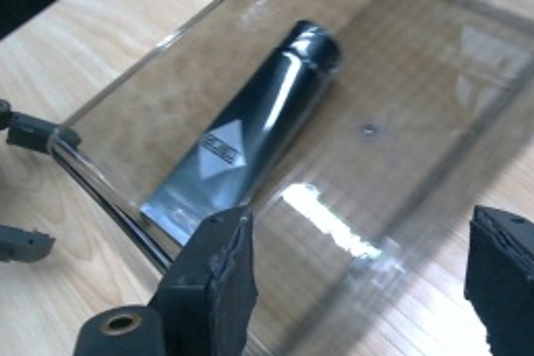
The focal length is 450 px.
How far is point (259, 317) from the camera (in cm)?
23.0
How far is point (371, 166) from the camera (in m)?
0.26
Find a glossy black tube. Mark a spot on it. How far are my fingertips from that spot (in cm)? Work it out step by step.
Where the fingertips would meet: pixel (357, 241), depth ≈ 11.2 cm
Glossy black tube: pixel (212, 183), depth ≈ 25.1 cm
Ahead = object depth - fingertip depth = 25.1 - 11.2 = 13.9 cm
Right of the fingertips ≈ -7.0 cm
Down from the fingertips ≈ -2.4 cm
Straight-line distance = √(ahead² + right² + down²) = √(13.9² + (-7.0)² + (-2.4)²) = 15.7 cm
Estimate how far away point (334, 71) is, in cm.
27.2
